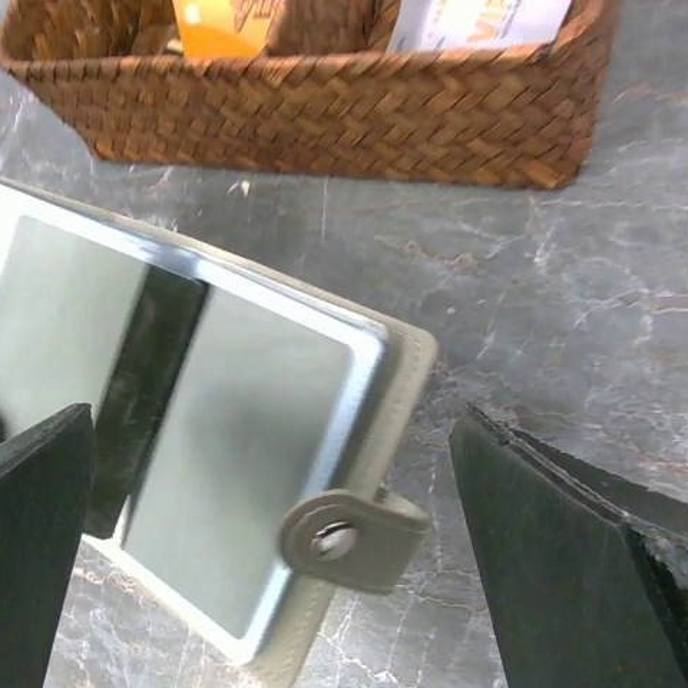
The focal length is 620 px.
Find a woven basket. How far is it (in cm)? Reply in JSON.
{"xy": [453, 115], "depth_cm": 22.0}
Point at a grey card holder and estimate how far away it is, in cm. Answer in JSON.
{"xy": [334, 531], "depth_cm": 13.5}
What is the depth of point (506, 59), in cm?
18.7
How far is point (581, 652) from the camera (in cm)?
8.7
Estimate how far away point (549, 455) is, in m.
0.108
